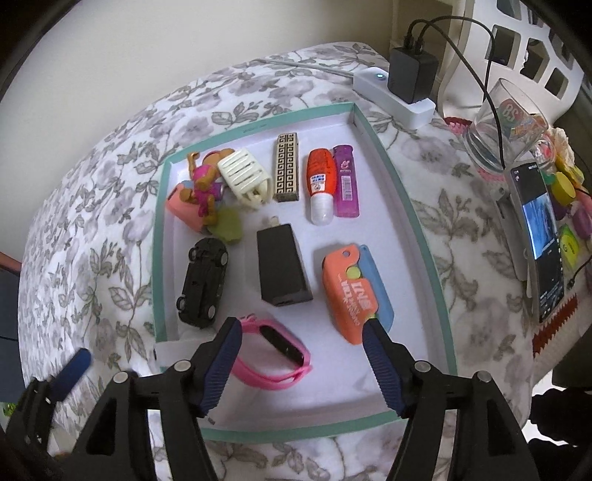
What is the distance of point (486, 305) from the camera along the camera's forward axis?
0.154m

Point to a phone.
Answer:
(540,236)

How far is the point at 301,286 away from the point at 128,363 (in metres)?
0.226

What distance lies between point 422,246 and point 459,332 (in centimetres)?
8.3

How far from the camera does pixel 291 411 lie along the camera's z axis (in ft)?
0.509

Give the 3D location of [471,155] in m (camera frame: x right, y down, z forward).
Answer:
(0.215, -0.132, 0.202)

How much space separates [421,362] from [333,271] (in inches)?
3.75

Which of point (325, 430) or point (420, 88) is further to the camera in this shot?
point (420, 88)

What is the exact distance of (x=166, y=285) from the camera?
0.190 m

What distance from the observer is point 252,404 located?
0.528ft

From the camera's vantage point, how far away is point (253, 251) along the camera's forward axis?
0.197 meters

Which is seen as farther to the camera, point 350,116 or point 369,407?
point 350,116

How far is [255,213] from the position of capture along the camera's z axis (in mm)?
207

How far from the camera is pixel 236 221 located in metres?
0.196

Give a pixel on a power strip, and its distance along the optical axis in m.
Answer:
[392, 92], 0.202 m

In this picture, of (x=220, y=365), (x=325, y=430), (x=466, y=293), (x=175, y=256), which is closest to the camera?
(x=220, y=365)

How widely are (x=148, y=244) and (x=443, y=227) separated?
0.314m

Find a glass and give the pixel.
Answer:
[484, 137]

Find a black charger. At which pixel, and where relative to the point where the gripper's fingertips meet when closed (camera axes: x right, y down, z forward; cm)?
(282, 269), offset (-1.2, -3.1, 1.8)

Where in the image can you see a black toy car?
(203,285)

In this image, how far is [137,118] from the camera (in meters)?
0.328

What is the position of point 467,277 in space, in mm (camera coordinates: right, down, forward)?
(150, 15, 164)

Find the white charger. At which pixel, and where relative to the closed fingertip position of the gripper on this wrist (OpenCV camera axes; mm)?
[173, 350], offset (-93, 28, 9)
